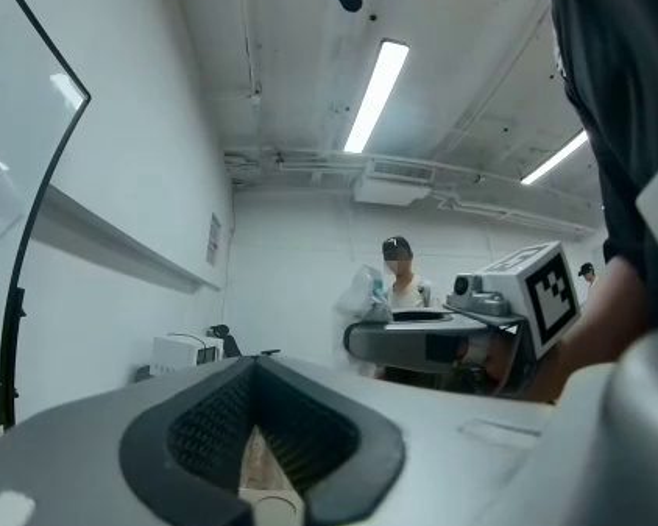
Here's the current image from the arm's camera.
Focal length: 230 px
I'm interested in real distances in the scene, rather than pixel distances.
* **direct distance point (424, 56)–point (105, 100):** 8.6 feet
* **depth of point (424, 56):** 6.0 feet
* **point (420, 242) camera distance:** 12.2 feet
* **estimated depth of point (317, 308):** 10.3 feet
